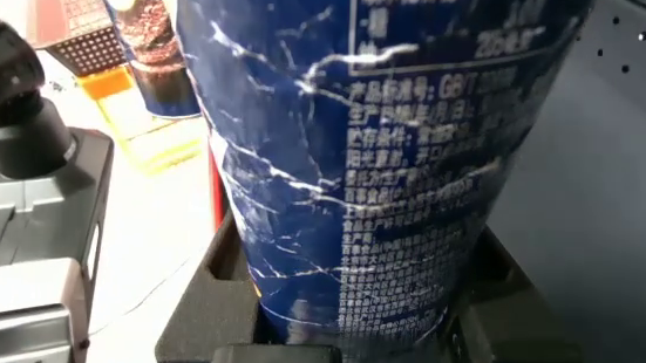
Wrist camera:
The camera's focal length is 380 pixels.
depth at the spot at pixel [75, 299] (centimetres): 36.0
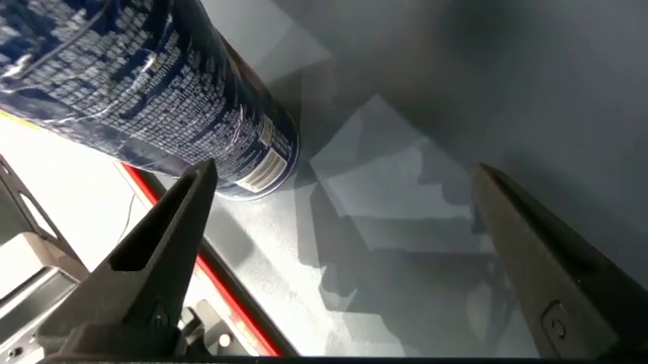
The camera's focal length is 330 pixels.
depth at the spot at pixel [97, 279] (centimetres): 7.4
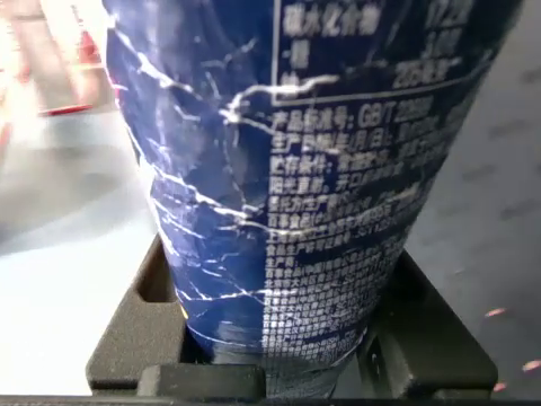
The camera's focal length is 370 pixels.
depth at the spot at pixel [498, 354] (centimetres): 19.2
